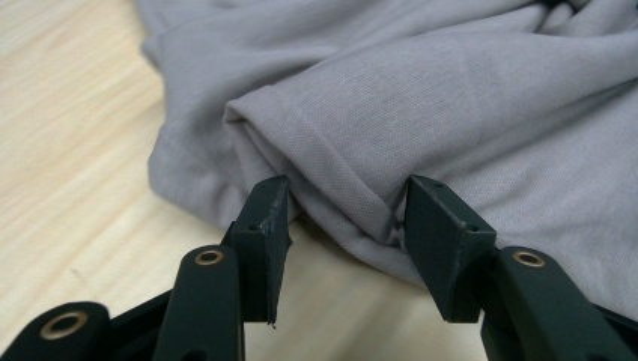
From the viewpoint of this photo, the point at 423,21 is 149 mm away.
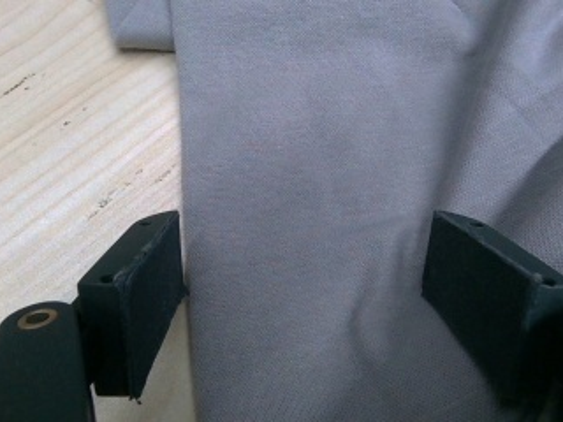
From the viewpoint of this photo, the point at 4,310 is 100 mm away.
